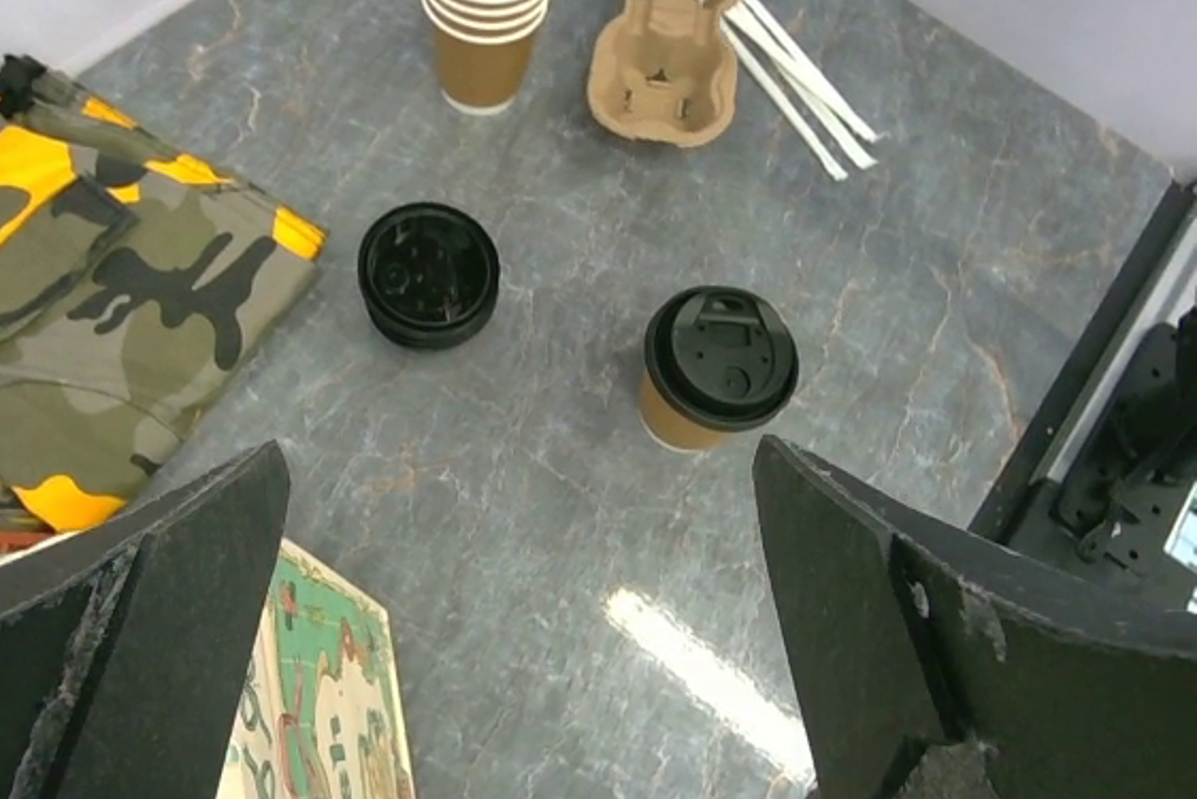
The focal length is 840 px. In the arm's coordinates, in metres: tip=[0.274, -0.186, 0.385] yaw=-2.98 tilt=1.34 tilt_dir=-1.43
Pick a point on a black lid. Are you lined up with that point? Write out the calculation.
Black lid: pixel (427, 258)
Where the gripper would land if lowered straight down: (479, 675)
Gap right in the picture ≈ -0.041 m
Gap up in the picture ≈ 0.250 m
Picture right, in the arm's axes = (cos(yaw), sin(yaw)) = (cos(-2.98), sin(-2.98)) = (-0.987, -0.161)
Picture up, in the arm's axes = (-sin(yaw), cos(yaw)) = (0.161, -0.987)
Move = gap right × picture right + gap up × picture up = -0.041 × (-0.987, -0.161) + 0.250 × (0.161, -0.987) = (0.081, -0.240) m
Goal = tip + move = (0.274, -0.186) + (0.081, -0.240) = (0.355, -0.426) m
Length of the move = √(0.081² + (-0.240)²) = 0.253 m
Lined up (within 0.02 m)? 0.253 ≥ 0.02, so no
